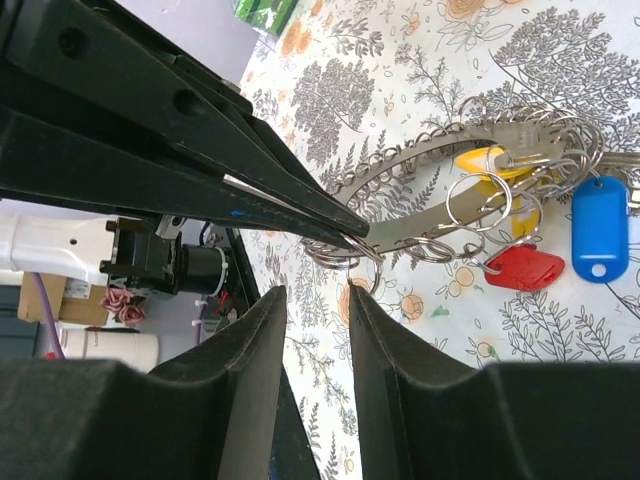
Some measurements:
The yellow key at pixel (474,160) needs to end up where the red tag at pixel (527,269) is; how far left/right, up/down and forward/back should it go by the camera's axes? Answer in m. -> Right by 0.028 meters, down by 0.051 meters and forward by 0.006 meters
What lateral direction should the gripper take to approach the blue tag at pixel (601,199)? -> Right
